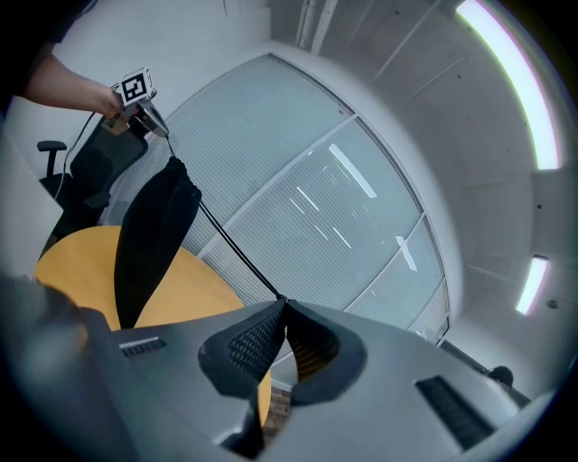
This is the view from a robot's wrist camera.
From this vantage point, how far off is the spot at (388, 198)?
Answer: Estimated at 0.949 meters.
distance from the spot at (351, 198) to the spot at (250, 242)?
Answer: About 0.769 meters.
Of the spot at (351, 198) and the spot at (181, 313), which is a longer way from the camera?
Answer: the spot at (351, 198)
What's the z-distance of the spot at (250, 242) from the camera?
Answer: 0.871 meters, roughly.
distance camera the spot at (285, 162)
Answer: The spot at (285, 162) sits about 0.851 meters away.
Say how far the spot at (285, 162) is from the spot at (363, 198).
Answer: Somewhere around 0.620 meters.
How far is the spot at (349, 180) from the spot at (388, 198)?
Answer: They're about 0.390 meters apart.
